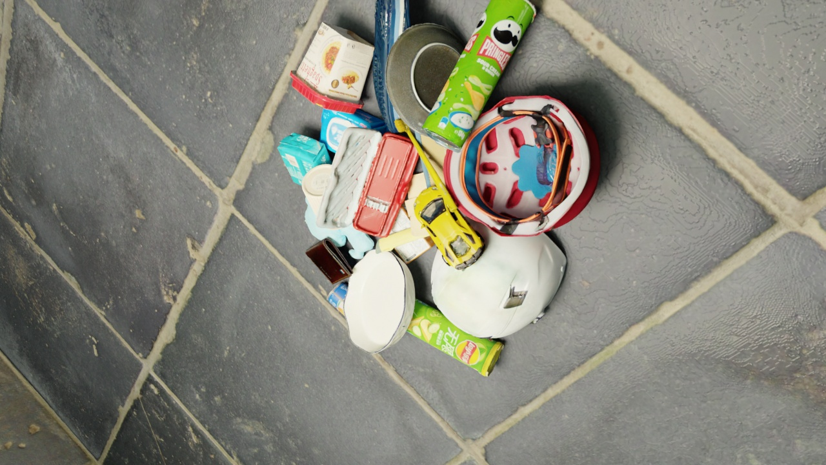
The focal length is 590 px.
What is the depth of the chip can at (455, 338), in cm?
116.7
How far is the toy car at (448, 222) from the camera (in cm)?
96.1
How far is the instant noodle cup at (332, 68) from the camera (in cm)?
104.0
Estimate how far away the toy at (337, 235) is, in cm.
122.4
